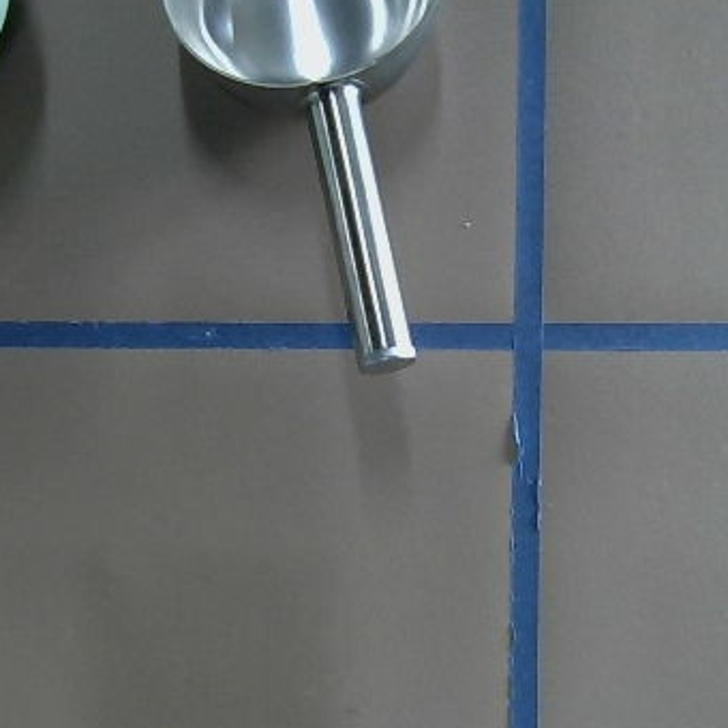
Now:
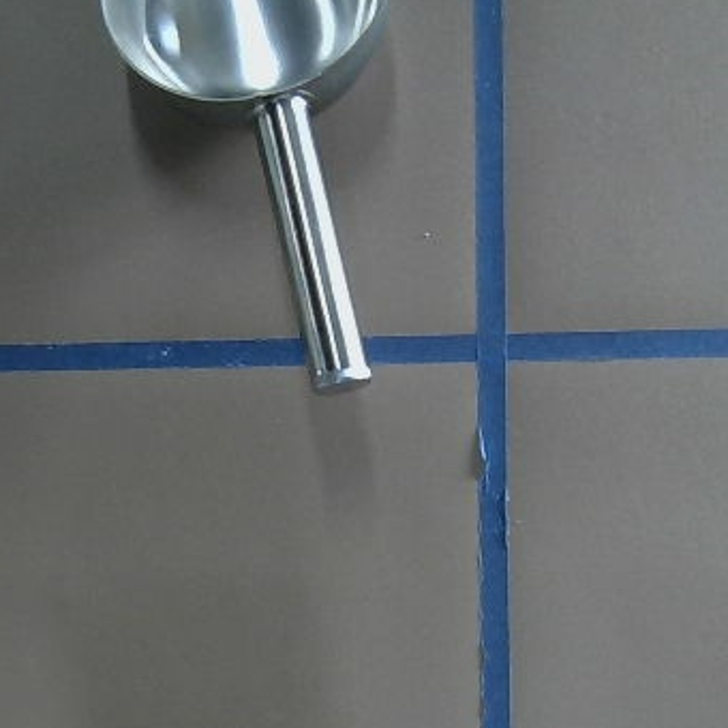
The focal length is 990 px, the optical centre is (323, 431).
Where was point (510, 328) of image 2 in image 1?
[547, 318]
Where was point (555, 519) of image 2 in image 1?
[586, 504]
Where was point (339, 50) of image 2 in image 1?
[390, 42]
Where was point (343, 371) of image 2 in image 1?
[389, 350]
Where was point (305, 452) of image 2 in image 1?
[343, 434]
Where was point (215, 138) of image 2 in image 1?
[266, 124]
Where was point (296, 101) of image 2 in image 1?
[349, 89]
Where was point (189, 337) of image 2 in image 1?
[233, 318]
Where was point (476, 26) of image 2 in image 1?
[521, 25]
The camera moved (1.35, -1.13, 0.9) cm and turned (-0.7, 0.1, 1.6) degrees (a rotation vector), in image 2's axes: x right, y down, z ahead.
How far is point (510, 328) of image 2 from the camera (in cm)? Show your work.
Same point in image 1: (547, 318)
Lens distortion: small
With the camera's turn undone = (547, 318) rotated by (0.7, -0.1, -1.6) degrees = (542, 300)
Shift in x = 542 − 510 = 32 px
Pixels from centre = 542 − 323 = 219 px
Depth = (focal length × move right − pixels from centre × move ahead) ÷ shift = (990 × 1.35 − 219 × 0.9) ÷ 32 = (1336.5 − 197.1) ÷ 32 = 1139.4 ÷ 32 = 35.6 cm
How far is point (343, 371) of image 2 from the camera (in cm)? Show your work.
Same point in image 1: (389, 350)
Lens distortion: small
With the camera's turn undone = (389, 350) rotated by (0.7, -0.1, -1.6) degrees = (385, 336)
Shift in x = 385 − 343 = 42 px
Pixels from centre = 385 − 323 = 62 px
Depth = (focal length × move right − pixels from centre × move ahead) ÷ shift = (990 × 1.35 − 62 × 0.9) ÷ 42 = (1336.5 − 55.8) ÷ 42 = 1280.7 ÷ 42 = 30.5 cm
